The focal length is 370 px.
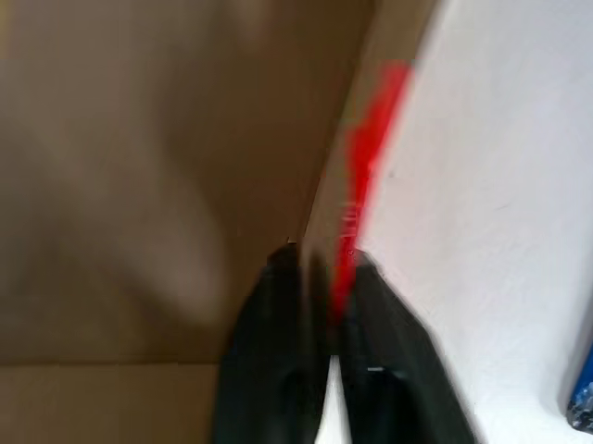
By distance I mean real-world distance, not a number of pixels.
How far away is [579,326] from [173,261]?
16.0 cm

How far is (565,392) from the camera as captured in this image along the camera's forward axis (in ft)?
0.493

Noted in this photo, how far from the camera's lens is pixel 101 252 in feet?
0.351

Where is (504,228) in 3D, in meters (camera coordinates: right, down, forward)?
(0.082, 0.004, 0.140)

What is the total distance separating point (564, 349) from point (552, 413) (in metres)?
0.029

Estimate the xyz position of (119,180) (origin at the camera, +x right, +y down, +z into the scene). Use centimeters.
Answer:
(-4.9, -1.1, 10.3)

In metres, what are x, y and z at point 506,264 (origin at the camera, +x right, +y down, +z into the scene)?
(0.085, 0.018, 0.143)

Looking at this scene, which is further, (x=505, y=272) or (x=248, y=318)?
(x=505, y=272)

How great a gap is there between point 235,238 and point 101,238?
39 millimetres

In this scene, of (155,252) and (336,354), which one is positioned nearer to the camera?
(336,354)

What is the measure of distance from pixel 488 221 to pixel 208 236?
4.16 inches

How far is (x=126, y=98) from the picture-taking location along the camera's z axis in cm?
9.8

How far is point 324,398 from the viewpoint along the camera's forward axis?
0.071 metres

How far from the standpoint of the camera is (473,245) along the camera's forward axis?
0.141 meters

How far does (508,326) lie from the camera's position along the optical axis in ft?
0.483

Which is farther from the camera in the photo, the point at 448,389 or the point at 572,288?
the point at 572,288

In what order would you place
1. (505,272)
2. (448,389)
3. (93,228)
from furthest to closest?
1. (505,272)
2. (93,228)
3. (448,389)

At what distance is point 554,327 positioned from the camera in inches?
5.78

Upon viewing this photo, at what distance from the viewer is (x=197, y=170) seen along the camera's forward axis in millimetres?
102

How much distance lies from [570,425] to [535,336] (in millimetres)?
37

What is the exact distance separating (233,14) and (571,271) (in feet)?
0.504

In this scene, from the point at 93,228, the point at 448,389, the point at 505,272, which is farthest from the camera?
the point at 505,272

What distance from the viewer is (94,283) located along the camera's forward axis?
0.108 meters
